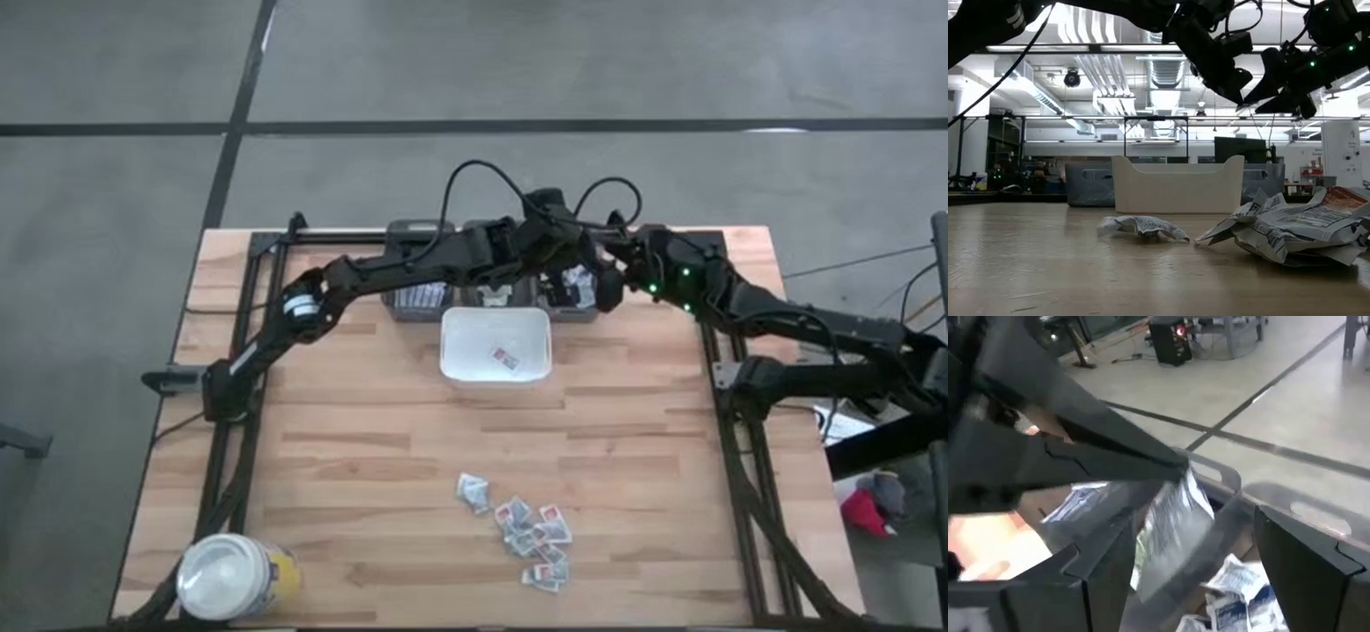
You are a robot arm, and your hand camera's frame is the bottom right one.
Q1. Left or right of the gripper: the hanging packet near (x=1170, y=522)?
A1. left

